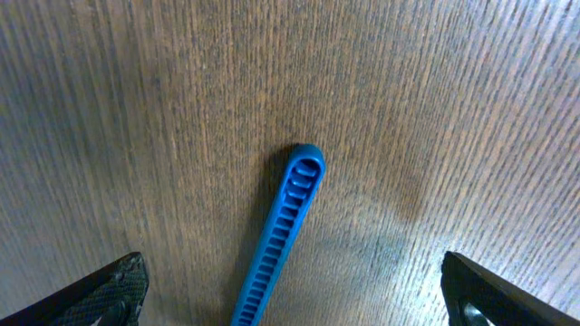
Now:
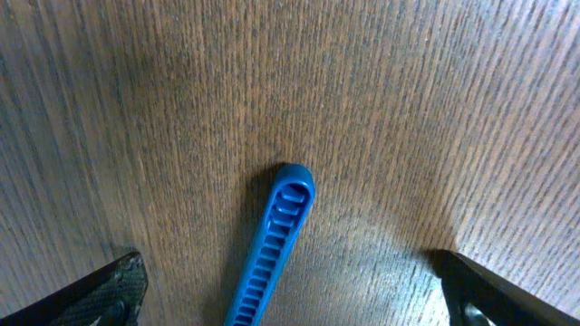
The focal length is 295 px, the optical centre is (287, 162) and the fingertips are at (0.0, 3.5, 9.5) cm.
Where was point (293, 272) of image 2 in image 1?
[303, 245]
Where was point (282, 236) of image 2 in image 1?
[295, 208]
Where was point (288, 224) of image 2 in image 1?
[301, 196]
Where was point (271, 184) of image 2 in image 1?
[286, 162]
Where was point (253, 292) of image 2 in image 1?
[268, 261]
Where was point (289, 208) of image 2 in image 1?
[302, 182]
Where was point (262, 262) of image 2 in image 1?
[277, 231]
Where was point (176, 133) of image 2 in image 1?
[205, 116]
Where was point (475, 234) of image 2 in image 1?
[469, 211]
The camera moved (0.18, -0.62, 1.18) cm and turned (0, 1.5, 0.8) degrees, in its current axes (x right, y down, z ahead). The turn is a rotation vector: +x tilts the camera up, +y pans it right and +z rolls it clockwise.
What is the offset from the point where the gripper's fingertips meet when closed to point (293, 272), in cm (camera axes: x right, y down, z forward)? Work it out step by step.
Same point in image 1: (303, 245)
Lens distortion: small
With the camera's turn undone = (303, 245) rotated by (0, -1.5, -0.8) degrees = (296, 245)
Parallax in y = 245 − 272 = -27 px
Pixels from centre = 245 − 162 = 83 px
Depth = (focal length × move down − pixels from centre × move ahead) / parallax = (295 × (-0.62) − 83 × 1.18) / (-27) = (-182.9 − 97.94) / (-27) = -280.84 / (-27) = 10.4 cm
Right of the camera = (x − centre x) × depth / focal length = (293 − 287) × 10.4 / 295 = 0.2 cm
Down from the camera = (y − centre y) × depth / focal length = (272 − 162) × 10.4 / 295 = 3.9 cm
Offset = (right, down, depth) − fingertips = (0.2, 3.9, 10.4) − (0.0, 3.5, 9.5) = (0.2, 0.4, 0.9) cm
Between the fingers? maybe
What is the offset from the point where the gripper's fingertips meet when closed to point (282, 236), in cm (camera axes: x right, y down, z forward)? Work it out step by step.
Same point in image 1: (295, 208)
Lens distortion: small
With the camera's turn undone = (295, 208) rotated by (0, -1.5, -0.8) degrees = (288, 208)
Parallax in y = 208 − 236 = -28 px
Pixels from centre = 208 − 162 = 46 px
Depth = (focal length × move down − pixels from centre × move ahead) / parallax = (295 × (-0.62) − 46 × 1.18) / (-28) = (-182.9 − 54.28) / (-28) = -237.18 / (-28) = 8.5 cm
Right of the camera = (x − centre x) × depth / focal length = (282 − 287) × 8.5 / 295 = -0.1 cm
Down from the camera = (y − centre y) × depth / focal length = (236 − 162) × 8.5 / 295 = 2.1 cm
Offset = (right, down, depth) − fingertips = (-0.1, 2.1, 8.5) − (0.0, 3.5, 9.5) = (-0.1, -1.4, -1.0) cm
Between the fingers? maybe
